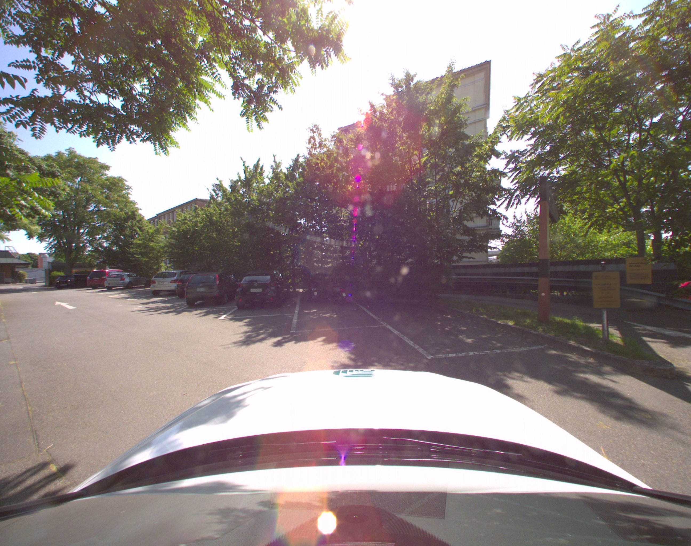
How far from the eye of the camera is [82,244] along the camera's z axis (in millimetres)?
29350

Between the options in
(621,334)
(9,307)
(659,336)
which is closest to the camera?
(621,334)

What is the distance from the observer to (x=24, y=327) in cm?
823

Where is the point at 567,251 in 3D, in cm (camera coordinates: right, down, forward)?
(1215, -110, 1444)

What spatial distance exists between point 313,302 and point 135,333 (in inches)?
240

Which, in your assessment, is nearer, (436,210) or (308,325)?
(308,325)

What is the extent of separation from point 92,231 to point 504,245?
136 feet

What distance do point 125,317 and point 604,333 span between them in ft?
44.5

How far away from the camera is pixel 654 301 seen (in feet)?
25.0

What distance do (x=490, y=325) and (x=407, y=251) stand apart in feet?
13.2

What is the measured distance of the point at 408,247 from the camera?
33.0 feet

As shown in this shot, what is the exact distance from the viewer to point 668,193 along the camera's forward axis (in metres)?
7.28

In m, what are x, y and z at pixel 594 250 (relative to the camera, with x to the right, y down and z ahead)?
(14.72, -1.23, 15.61)

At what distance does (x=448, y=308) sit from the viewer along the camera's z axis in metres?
8.44

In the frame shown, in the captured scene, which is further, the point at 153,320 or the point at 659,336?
the point at 153,320

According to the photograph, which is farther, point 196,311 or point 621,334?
point 196,311

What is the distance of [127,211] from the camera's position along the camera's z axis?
103ft

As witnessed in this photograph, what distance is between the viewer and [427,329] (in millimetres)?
6207

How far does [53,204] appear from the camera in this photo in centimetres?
548

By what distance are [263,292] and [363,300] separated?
4217 millimetres

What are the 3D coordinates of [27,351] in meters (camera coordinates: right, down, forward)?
(-6.92, 1.70, 5.55)

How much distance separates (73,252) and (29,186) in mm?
39730

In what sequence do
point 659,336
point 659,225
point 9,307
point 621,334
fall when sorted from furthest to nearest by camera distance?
point 9,307, point 659,225, point 659,336, point 621,334
